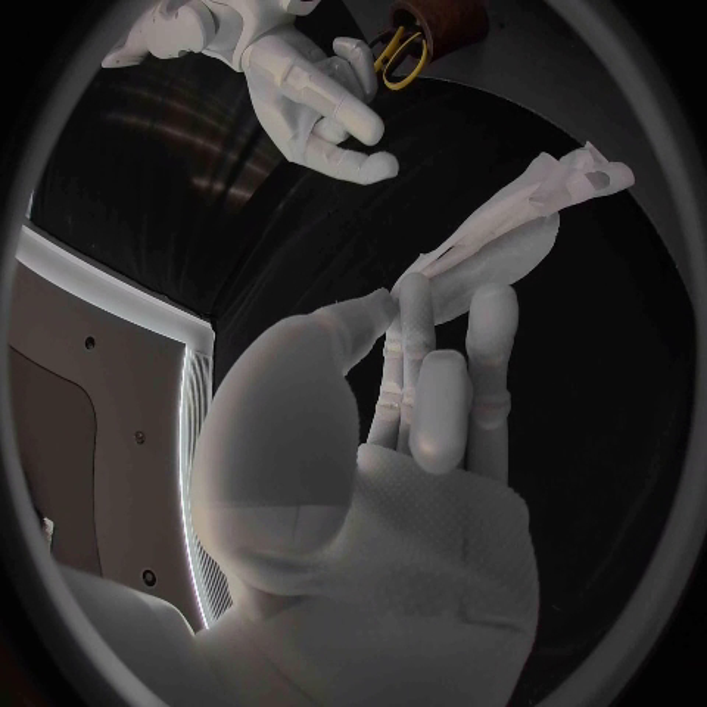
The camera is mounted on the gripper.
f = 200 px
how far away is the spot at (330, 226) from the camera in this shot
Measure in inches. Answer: 29.5 inches
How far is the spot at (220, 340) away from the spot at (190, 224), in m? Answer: 0.608 metres
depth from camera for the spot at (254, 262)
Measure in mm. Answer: 1043 millimetres
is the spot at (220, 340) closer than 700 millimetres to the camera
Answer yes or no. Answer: no
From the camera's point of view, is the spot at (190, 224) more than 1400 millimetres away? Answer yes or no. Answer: no
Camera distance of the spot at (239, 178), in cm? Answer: 78.2 centimetres
